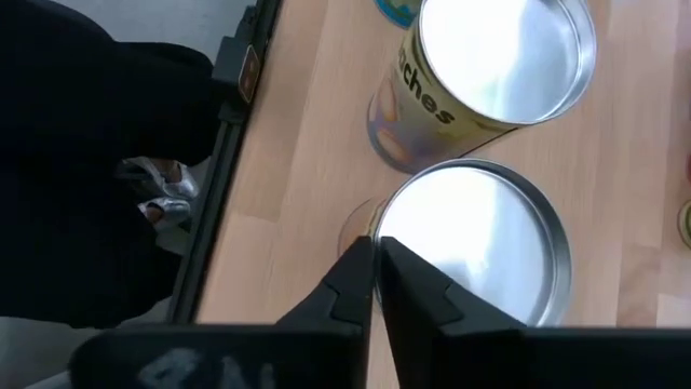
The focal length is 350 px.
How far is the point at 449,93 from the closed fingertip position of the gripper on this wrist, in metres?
0.063

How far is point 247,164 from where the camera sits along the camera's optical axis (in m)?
0.347

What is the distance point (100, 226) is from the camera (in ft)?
1.485

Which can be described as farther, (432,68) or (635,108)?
(635,108)

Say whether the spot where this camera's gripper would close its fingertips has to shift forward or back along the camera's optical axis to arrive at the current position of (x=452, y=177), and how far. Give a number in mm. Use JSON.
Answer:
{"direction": "forward", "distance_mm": 24}

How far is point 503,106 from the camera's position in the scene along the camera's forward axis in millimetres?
125

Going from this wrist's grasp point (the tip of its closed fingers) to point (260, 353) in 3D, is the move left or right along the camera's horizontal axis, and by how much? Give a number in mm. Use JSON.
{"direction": "left", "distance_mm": 19}

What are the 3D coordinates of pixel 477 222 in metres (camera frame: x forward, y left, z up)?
(0.133, -0.050, -0.011)

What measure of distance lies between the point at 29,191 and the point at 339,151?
375 millimetres

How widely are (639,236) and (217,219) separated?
1.494ft

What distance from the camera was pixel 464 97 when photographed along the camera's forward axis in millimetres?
125

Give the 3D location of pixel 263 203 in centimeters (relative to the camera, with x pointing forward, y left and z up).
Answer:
(34.3, 7.9, -1.0)

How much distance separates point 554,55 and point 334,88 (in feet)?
0.853

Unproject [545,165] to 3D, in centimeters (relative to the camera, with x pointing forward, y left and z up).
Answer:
(38.7, -22.3, 3.1)

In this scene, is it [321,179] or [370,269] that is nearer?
[370,269]

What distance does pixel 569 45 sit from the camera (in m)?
0.132

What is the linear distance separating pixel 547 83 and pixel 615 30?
42.8cm

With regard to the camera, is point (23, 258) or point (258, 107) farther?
point (23, 258)

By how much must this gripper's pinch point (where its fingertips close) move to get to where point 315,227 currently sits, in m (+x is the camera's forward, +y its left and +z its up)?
(0.235, 0.039, -0.014)

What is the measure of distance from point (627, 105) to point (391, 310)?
482 millimetres

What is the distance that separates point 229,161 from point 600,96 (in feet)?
1.408

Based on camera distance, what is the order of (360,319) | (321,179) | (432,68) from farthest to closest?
1. (321,179)
2. (432,68)
3. (360,319)

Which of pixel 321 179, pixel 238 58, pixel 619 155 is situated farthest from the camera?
pixel 619 155

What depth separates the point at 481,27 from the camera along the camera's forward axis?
0.131m

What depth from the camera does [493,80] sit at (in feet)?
0.418

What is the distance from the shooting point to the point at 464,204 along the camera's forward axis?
0.435 feet

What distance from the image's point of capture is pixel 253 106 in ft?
1.165
